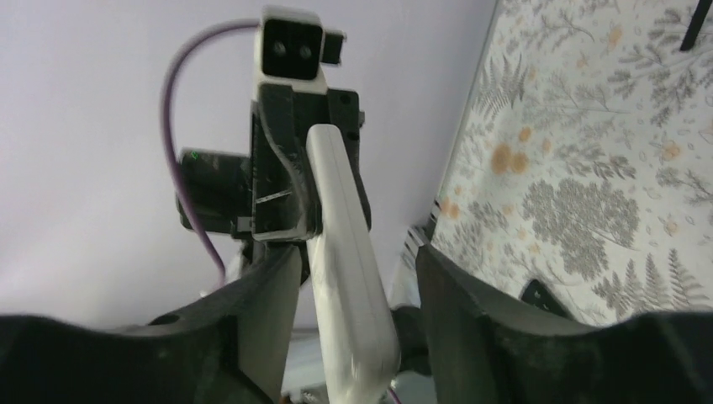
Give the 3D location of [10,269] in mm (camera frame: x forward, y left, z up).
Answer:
(659, 639, -116)

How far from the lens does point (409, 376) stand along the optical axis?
0.50 meters

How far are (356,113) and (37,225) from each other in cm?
69.6

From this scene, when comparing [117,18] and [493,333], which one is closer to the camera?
[493,333]

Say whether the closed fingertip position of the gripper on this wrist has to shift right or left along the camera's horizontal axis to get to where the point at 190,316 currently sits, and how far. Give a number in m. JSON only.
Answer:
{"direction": "left", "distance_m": 0.035}

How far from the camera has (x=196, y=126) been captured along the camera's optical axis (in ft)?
2.07

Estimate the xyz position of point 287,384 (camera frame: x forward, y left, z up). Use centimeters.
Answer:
(48.3, 9.6, -23.7)

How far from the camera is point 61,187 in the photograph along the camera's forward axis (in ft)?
2.02

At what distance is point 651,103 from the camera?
333mm

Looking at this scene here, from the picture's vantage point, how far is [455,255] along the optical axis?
63.2 cm

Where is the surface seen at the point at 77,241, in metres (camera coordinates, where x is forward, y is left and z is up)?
(0.662, 0.520, -0.064)

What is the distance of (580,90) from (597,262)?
19.3 centimetres

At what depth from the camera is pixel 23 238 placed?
0.64 meters

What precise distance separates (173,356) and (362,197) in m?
0.13

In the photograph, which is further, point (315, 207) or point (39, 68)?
point (39, 68)

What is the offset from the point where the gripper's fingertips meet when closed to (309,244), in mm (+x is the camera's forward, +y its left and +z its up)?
(34, 24, -1)

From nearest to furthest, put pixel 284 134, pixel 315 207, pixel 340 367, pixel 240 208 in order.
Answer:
1. pixel 340 367
2. pixel 315 207
3. pixel 284 134
4. pixel 240 208

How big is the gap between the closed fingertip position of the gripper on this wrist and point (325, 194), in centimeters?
2.9

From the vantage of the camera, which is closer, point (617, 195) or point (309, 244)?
point (309, 244)

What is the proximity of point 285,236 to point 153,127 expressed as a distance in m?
0.55

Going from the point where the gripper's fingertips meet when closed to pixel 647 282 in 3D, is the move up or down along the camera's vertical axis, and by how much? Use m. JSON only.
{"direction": "down", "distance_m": 0.050}

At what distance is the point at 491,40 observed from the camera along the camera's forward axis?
1.909 ft

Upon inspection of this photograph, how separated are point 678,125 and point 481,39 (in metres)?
0.40

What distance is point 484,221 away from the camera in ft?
1.83

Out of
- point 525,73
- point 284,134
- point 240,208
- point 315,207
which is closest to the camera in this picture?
point 315,207

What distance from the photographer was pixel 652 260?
32.0 cm

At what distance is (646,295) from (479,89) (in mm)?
396
